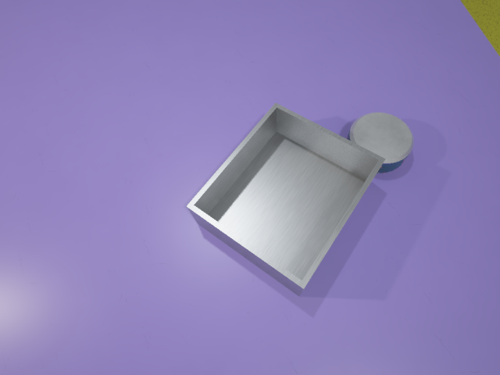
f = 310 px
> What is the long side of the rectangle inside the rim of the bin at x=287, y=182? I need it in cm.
17 centimetres
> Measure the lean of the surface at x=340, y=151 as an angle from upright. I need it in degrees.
0°
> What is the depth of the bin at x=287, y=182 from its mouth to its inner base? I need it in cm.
5 centimetres
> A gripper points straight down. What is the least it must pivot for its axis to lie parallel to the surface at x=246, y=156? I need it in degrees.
0°
